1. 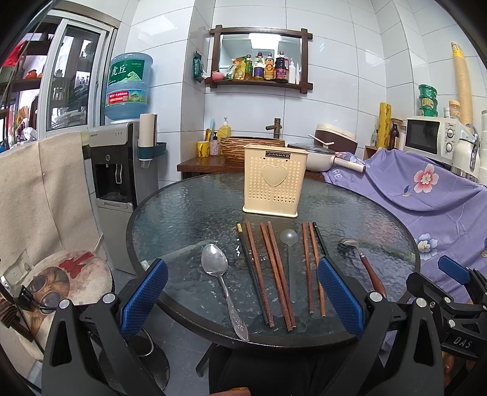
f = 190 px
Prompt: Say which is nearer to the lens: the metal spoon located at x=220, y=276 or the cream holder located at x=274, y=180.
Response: The metal spoon.

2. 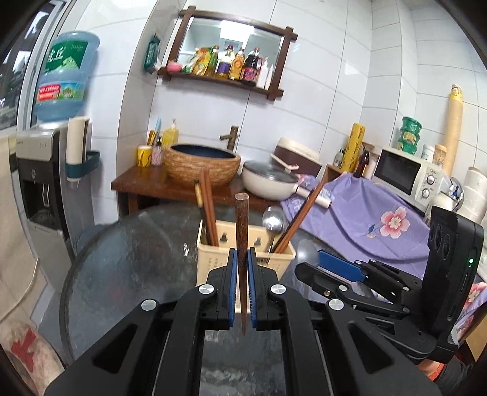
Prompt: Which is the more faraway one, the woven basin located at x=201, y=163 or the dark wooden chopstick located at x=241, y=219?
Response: The woven basin.

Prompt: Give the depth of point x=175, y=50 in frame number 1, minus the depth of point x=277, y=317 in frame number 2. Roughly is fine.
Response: 70cm.

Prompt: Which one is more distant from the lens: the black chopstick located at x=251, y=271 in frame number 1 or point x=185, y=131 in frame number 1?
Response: Point x=185, y=131 in frame number 1.

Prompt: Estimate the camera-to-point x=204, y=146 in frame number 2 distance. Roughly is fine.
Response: ~105cm.

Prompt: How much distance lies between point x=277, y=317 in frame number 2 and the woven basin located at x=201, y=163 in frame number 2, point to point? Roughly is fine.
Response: ~73cm.

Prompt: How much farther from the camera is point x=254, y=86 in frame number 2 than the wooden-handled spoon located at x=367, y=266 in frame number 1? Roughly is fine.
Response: 67cm.

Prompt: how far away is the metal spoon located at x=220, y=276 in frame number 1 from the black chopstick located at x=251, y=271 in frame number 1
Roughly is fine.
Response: ~5cm.

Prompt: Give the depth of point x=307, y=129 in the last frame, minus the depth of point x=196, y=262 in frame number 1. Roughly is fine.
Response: 89cm.

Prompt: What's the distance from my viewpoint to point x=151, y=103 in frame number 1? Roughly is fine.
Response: ~90cm.

